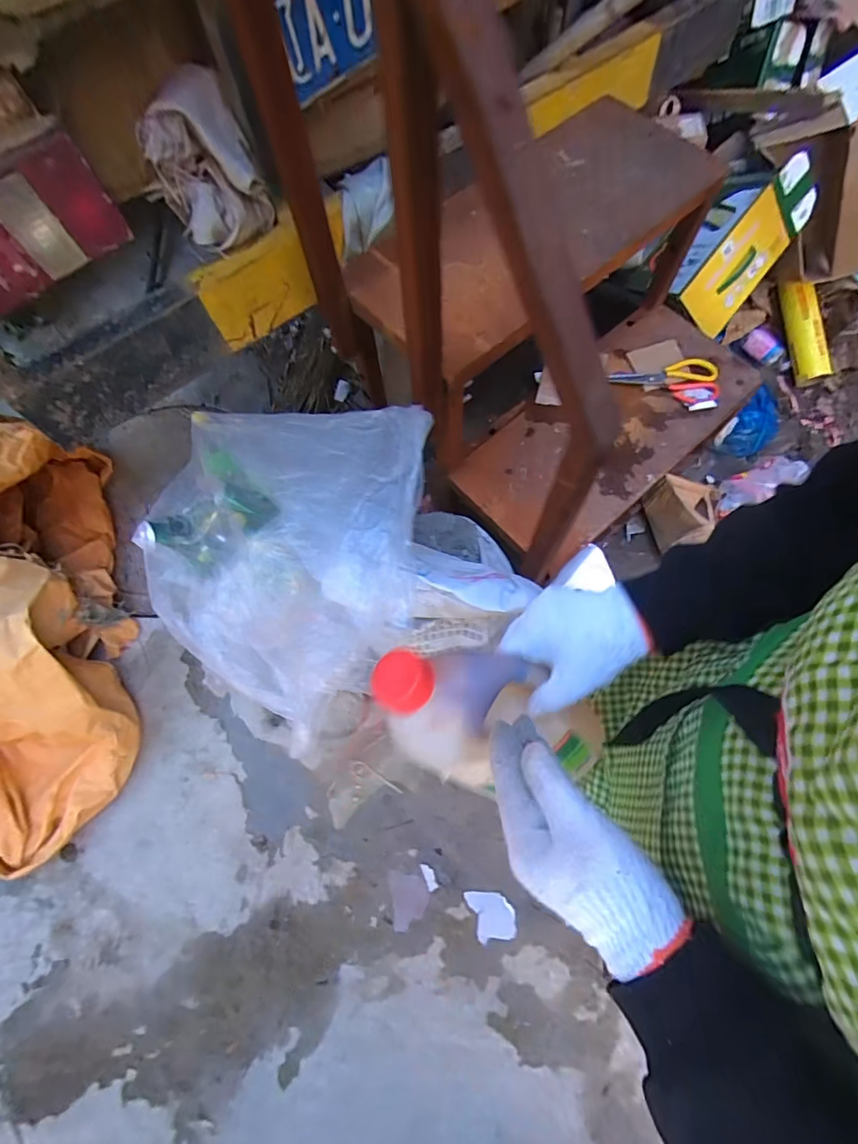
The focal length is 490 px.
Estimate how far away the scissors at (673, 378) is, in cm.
110.7
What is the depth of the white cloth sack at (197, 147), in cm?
71.4
